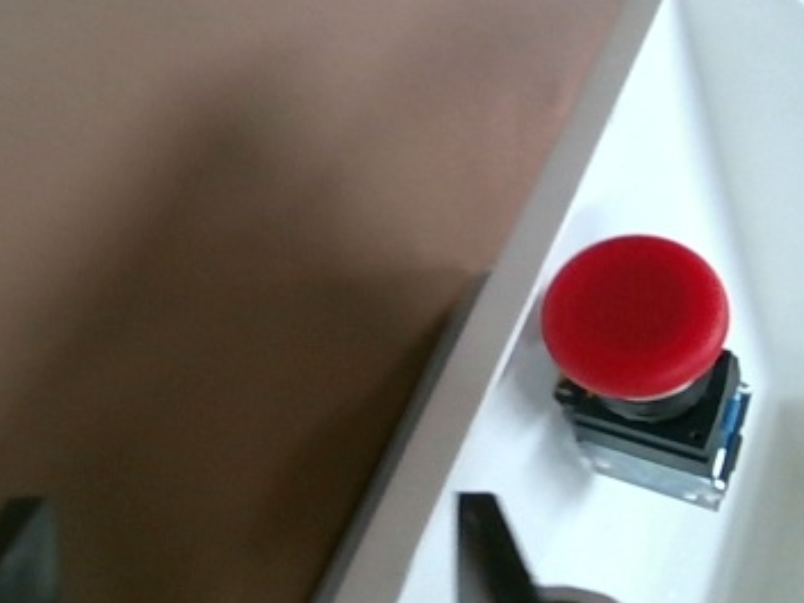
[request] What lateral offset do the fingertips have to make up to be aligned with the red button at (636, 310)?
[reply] Measured left/right from the fingertips, the red button at (636, 310) sits 7.9 cm to the right.
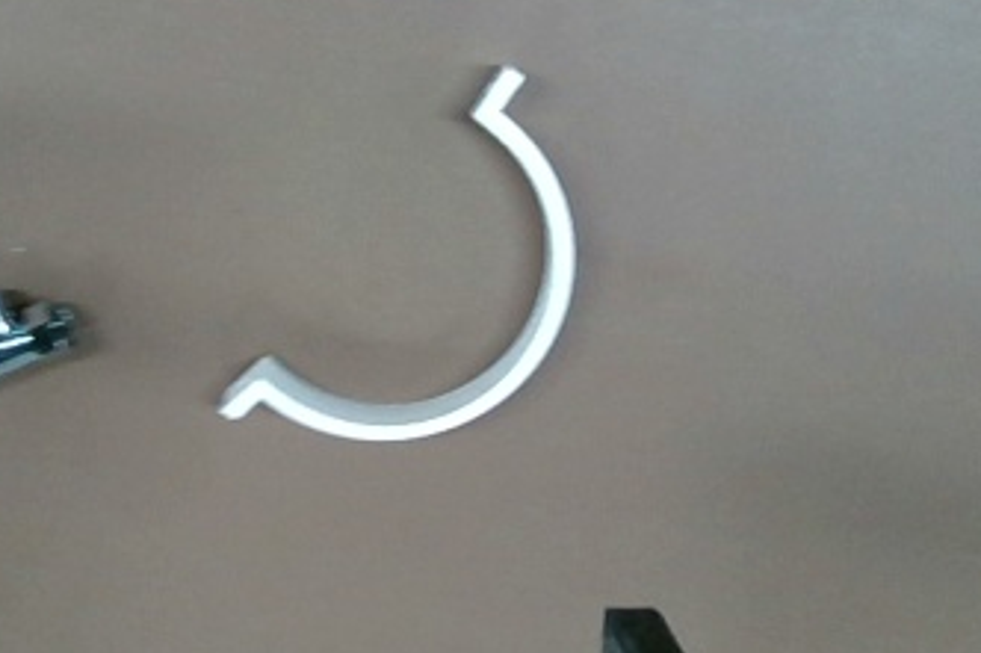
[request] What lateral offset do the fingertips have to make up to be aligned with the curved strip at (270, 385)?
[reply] Measured left/right from the fingertips, the curved strip at (270, 385) sits 2.2 cm to the left.
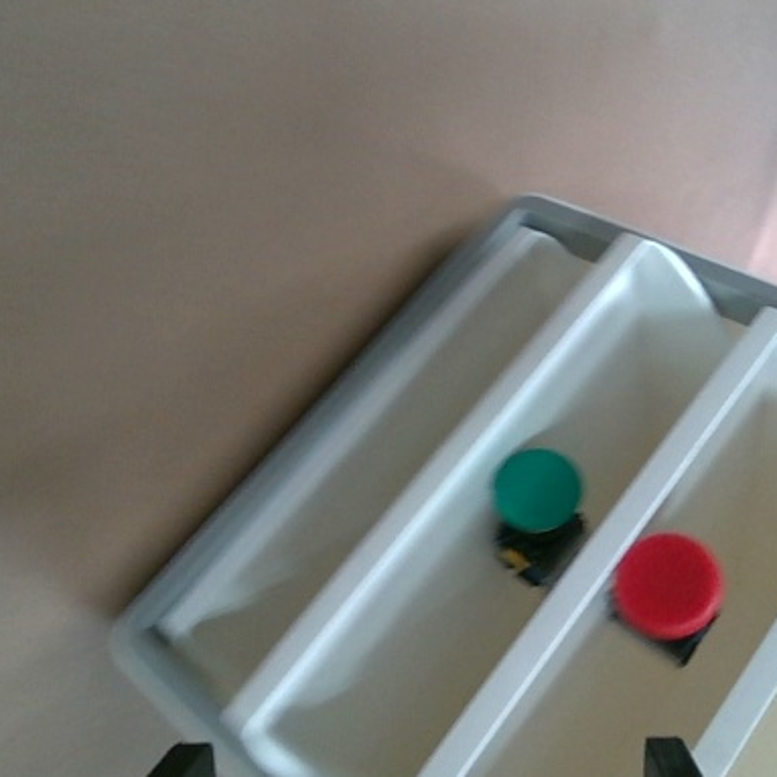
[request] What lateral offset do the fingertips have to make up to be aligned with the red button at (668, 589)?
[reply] Measured left/right from the fingertips, the red button at (668, 589) sits 7.7 cm to the right.
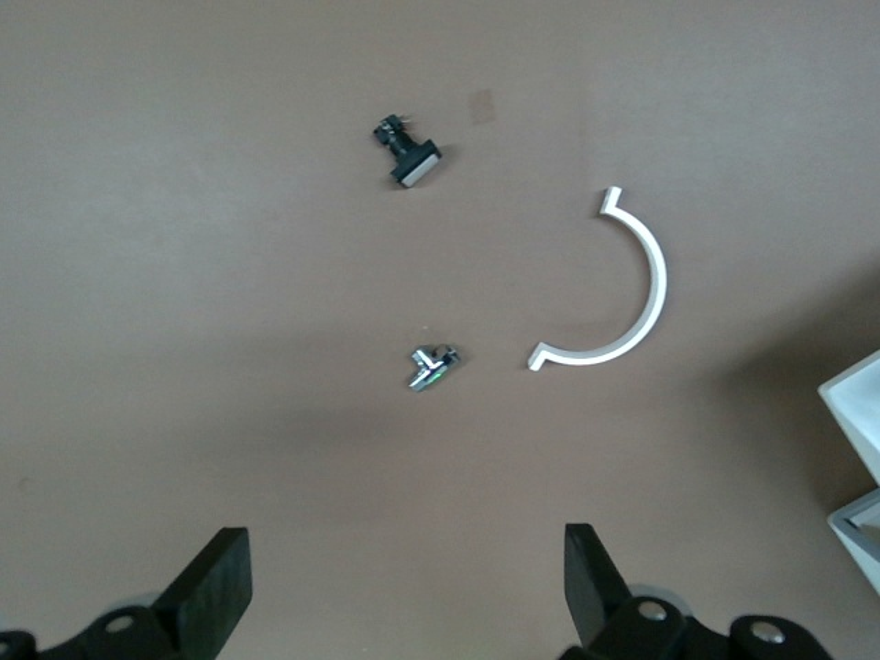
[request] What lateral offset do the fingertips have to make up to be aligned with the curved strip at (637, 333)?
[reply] Measured left/right from the fingertips, the curved strip at (637, 333) sits 20.1 cm to the right.
